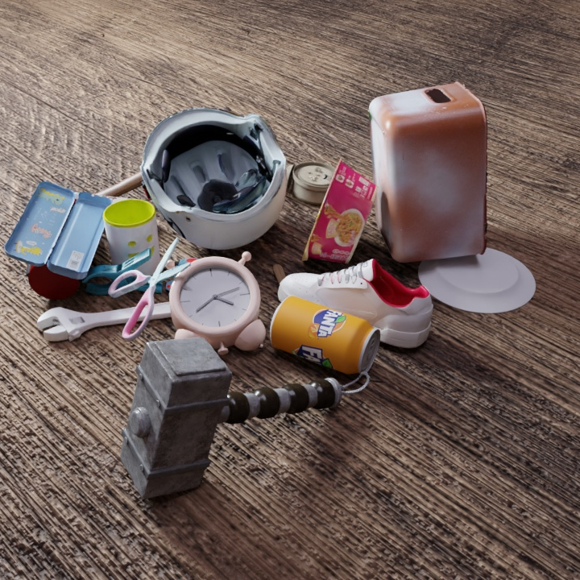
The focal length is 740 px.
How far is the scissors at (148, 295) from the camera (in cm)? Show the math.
Edge pixels: (176, 237), (125, 339)
Real size across the line of sight ≈ 16.9 cm
Apparent size = √((176 - 125)² + (339 - 237)²) = 114 px
Distance from the camera = focal length × real size / apparent size = 740 × 16.9 / 114 = 109.7 cm
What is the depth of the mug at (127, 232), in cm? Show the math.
Edge pixels: (143, 199), (143, 273)
Real size across the line of sight ≈ 11.9 cm
Apparent size = 273 - 199 = 74 px
Distance from the camera = focal length × real size / apparent size = 740 × 11.9 / 74 = 119.0 cm
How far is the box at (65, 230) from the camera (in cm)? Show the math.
Edge pixels: (84, 191), (55, 273)
Real size across the line of sight ≈ 13.6 cm
Apparent size = √((84 - 55)² + (273 - 191)²) = 87 px
Distance from the camera = focal length × real size / apparent size = 740 × 13.6 / 87 = 115.7 cm
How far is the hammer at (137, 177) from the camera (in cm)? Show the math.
Edge pixels: (105, 196), (232, 112)
Real size across the line of sight ≈ 28.6 cm
Apparent size = √((232 - 105)² + (196 - 112)²) = 152 px
Distance from the camera = focal length × real size / apparent size = 740 × 28.6 / 152 = 139.2 cm
